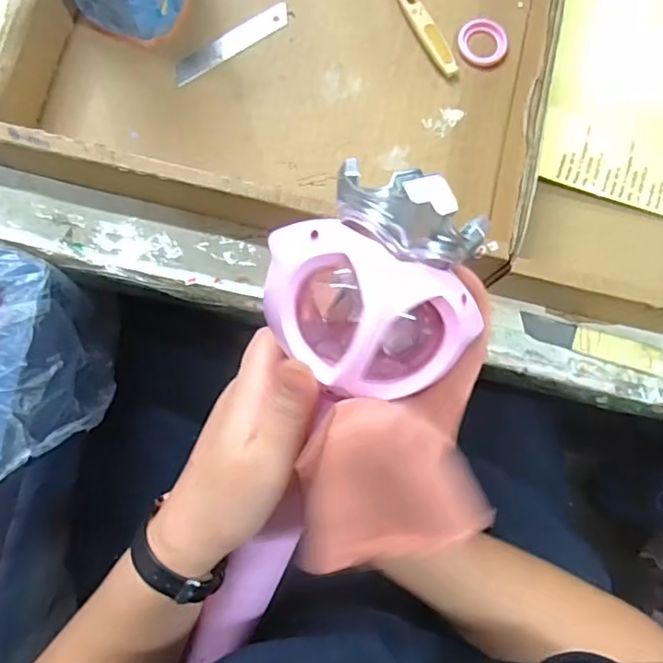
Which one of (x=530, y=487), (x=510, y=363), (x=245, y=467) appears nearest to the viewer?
(x=245, y=467)

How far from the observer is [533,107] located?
37.4cm

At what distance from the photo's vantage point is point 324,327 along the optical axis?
254 mm

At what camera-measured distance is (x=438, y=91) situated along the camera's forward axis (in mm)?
425

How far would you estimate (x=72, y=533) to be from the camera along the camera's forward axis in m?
0.523

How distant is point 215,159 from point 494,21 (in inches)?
9.34

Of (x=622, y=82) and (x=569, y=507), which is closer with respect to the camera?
(x=622, y=82)

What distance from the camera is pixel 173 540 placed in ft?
0.872

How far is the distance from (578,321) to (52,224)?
37.9 centimetres

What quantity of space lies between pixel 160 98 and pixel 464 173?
22.8 centimetres

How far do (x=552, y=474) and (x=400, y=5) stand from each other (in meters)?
0.406

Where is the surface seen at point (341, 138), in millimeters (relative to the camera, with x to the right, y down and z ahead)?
(8, -142, 417)

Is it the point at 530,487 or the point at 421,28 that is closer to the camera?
the point at 421,28

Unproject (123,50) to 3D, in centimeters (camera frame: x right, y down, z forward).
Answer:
(-15.4, -20.8, 42.2)

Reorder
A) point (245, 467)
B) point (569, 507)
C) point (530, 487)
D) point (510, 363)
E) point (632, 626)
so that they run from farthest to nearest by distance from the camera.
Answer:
point (569, 507)
point (530, 487)
point (510, 363)
point (632, 626)
point (245, 467)

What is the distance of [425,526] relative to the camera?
0.787 feet

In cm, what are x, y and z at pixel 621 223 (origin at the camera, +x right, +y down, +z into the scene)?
(20.9, -7.8, 40.7)

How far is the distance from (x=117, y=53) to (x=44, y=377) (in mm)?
243

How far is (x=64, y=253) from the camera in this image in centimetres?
39.6

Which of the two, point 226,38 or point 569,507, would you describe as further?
point 569,507

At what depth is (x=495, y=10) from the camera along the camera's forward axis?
0.438m

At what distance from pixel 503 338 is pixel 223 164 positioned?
0.770 feet

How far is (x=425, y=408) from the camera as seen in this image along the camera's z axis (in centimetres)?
26.2
